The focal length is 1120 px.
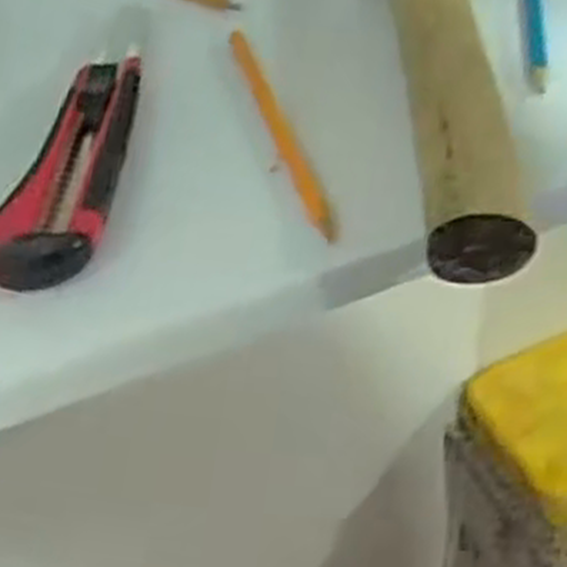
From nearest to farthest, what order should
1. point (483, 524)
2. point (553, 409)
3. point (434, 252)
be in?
point (434, 252), point (553, 409), point (483, 524)

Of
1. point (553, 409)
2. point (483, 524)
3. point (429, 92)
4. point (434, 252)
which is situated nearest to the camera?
point (434, 252)

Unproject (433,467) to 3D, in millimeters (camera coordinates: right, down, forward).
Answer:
(166, 204, 1227)

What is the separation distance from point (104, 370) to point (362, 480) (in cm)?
84.0

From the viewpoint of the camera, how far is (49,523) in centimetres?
103.1

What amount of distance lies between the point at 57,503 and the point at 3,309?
2.185 ft

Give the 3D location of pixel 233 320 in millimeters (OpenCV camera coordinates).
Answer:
(-18, 13, 397)

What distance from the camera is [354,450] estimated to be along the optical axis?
3.801 ft

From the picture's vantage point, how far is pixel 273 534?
3.916 ft

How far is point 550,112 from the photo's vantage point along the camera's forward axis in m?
0.464

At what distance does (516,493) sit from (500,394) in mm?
95

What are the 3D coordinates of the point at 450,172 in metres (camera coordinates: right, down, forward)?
(0.058, -0.038, 0.389)

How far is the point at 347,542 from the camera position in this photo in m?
1.250

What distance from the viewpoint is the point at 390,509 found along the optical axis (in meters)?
1.249

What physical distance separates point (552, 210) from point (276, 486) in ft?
2.522

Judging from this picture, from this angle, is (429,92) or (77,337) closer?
(77,337)

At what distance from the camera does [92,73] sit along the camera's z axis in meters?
0.478

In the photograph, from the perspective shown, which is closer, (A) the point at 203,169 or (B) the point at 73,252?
(B) the point at 73,252

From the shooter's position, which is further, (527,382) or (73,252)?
(527,382)

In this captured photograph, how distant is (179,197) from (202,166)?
0.78 inches

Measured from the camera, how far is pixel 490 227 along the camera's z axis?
1.234 feet

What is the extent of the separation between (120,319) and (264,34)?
222 mm

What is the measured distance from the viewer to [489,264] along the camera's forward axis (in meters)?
0.385
